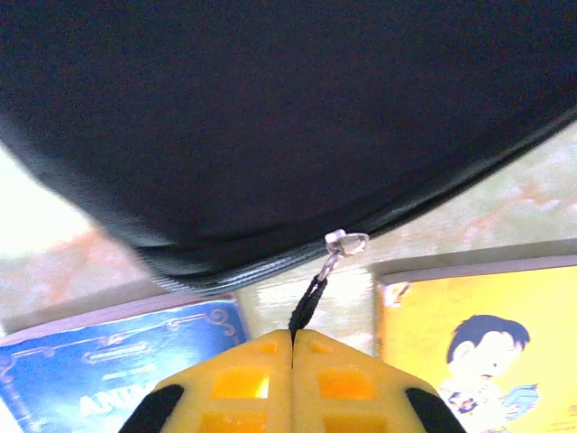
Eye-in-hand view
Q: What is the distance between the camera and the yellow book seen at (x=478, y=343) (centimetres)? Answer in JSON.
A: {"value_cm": 21.2}
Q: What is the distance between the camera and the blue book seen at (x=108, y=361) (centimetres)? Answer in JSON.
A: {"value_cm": 19.5}
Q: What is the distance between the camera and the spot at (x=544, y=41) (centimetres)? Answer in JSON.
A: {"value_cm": 17.8}
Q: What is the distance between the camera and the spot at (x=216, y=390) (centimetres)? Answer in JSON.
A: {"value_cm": 6.8}
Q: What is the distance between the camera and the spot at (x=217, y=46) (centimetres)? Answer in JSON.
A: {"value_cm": 16.4}
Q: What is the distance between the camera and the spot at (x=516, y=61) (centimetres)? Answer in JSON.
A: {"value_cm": 18.1}
